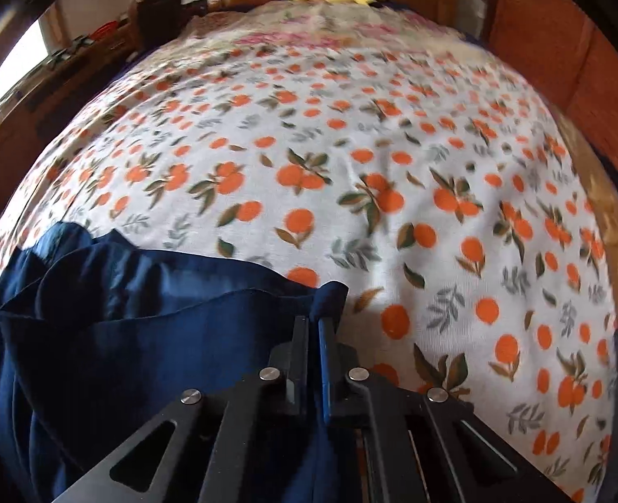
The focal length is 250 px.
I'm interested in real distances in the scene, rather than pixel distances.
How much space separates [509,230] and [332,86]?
0.29 metres

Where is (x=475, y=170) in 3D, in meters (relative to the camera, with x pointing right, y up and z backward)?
(0.162, 0.081, -0.201)

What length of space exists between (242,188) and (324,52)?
388 millimetres

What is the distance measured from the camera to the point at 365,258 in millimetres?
167

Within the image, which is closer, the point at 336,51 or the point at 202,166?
the point at 202,166

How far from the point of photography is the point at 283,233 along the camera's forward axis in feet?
0.60

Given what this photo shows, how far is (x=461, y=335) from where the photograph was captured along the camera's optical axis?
0.13 metres

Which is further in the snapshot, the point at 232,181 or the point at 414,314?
the point at 232,181

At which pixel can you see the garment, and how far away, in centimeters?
(149,329), 12.3 centimeters

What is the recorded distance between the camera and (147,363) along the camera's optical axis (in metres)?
0.12

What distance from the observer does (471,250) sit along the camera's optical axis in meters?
0.16

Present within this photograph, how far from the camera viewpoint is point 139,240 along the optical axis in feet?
0.64

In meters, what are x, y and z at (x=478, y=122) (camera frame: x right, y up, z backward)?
(0.213, 0.166, -0.240)

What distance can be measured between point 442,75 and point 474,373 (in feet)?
1.46

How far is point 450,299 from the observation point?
147 mm

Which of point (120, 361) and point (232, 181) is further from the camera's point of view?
point (232, 181)

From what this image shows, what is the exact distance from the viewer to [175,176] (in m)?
0.23

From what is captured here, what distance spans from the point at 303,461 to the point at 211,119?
0.36 m
